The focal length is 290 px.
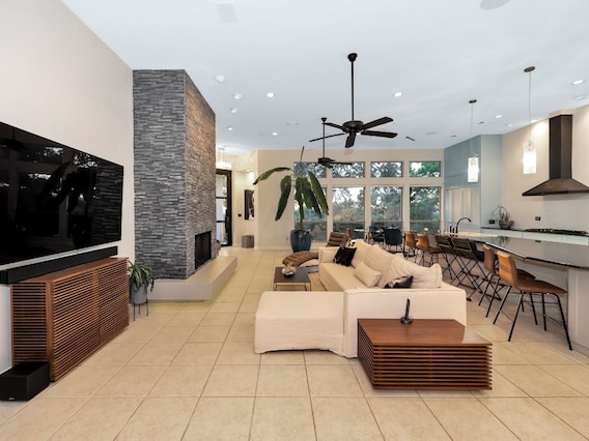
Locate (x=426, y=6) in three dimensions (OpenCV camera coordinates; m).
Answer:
(1.42, -2.31, 3.20)

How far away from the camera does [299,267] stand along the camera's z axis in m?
5.28

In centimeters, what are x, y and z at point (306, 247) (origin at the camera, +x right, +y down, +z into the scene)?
(34, 85, 890)

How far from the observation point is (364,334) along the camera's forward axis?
253cm

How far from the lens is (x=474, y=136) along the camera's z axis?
8.62 metres

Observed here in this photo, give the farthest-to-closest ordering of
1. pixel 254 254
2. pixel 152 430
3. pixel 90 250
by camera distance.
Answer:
pixel 254 254, pixel 90 250, pixel 152 430

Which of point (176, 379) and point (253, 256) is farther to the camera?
point (253, 256)

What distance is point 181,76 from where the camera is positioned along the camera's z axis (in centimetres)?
451

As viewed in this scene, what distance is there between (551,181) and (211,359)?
784 centimetres

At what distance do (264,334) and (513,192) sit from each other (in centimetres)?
828

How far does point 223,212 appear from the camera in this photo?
11.1 metres

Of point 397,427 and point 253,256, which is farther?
point 253,256

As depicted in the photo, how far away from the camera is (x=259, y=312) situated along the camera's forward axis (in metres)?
2.90

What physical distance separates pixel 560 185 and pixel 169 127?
784 centimetres

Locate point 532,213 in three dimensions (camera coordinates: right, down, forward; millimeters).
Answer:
(5917, -164, 7497)

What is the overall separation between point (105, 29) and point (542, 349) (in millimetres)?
6026

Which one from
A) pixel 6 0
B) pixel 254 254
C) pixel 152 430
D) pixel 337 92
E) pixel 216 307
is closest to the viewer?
pixel 152 430

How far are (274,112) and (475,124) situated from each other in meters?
5.10

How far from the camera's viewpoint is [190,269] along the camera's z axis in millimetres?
4790

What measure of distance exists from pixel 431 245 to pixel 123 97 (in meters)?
6.70

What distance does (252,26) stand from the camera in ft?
11.3

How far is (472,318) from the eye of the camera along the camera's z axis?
12.7 ft
